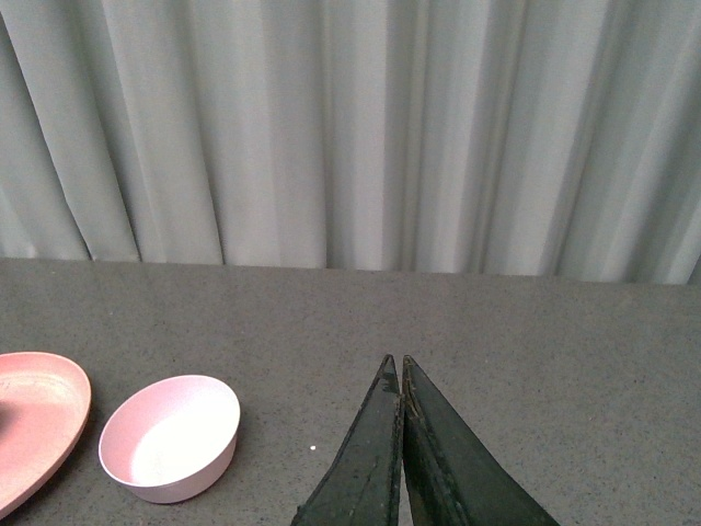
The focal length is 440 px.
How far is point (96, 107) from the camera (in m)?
0.629
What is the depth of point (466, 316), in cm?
61.2
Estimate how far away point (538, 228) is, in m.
0.682
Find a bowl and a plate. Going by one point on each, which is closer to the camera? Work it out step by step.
Bowl: pixel (169, 438), depth ≈ 42.3 cm
Plate: pixel (45, 389), depth ≈ 48.2 cm
Depths: 42.3 < 48.2
Answer: bowl
